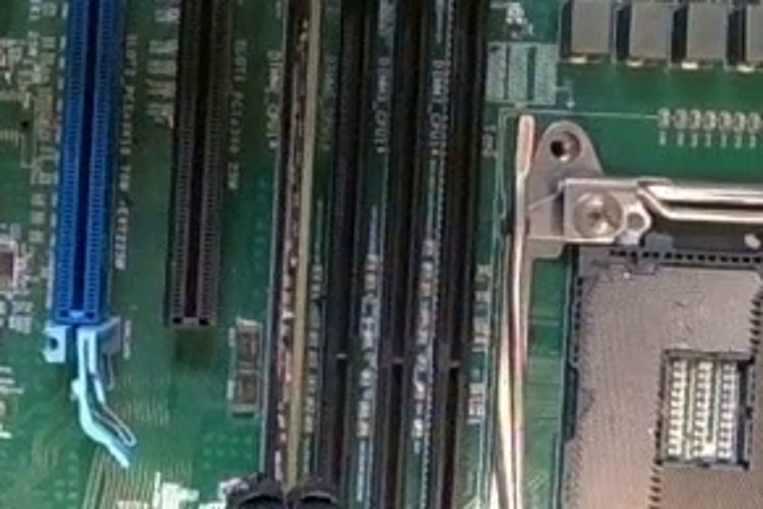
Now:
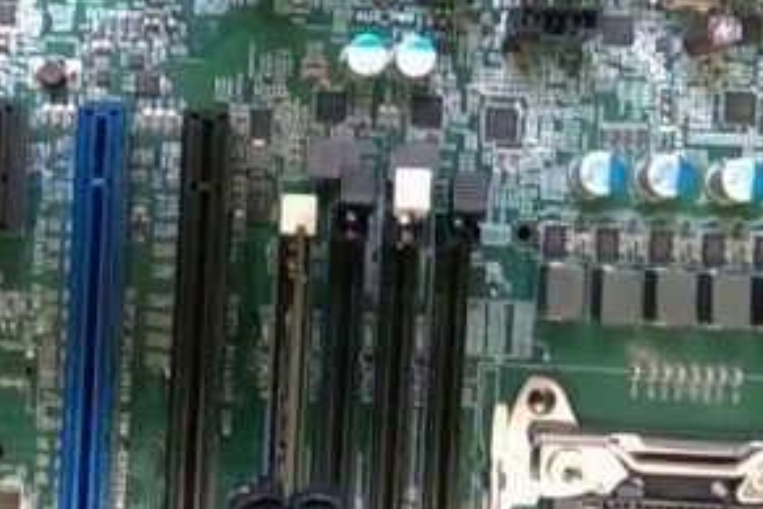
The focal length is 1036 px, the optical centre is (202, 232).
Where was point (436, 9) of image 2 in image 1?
out of view
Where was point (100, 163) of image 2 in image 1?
out of view
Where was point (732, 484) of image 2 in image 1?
out of view
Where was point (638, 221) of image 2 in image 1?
out of view
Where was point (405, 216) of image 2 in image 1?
out of view
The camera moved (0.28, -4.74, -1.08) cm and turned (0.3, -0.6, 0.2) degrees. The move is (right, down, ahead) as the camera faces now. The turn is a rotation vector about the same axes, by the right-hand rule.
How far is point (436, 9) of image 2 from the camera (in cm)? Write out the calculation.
Match in image 1: out of view, so can't triangulate
Estimated depth ≈ 20.2 cm
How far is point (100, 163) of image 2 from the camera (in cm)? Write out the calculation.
Match in image 1: out of view, so can't triangulate
Estimated depth ≈ 20.0 cm
